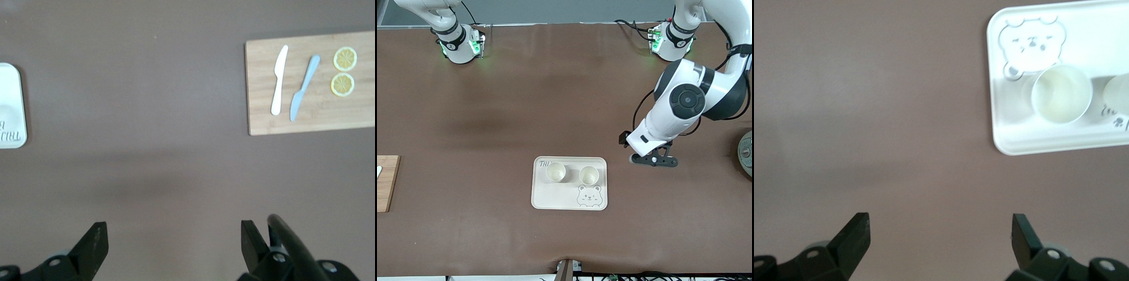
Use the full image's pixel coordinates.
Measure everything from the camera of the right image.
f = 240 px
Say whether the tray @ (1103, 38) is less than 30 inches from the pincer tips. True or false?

True.

